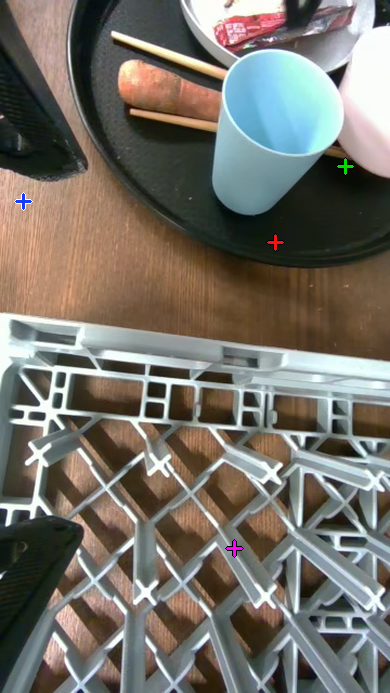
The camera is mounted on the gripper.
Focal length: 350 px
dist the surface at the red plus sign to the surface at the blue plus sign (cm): 20.1
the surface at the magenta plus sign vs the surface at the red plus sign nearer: surface at the magenta plus sign
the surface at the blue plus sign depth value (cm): 26.8
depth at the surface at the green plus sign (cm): 31.5
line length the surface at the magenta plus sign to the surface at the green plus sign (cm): 32.0
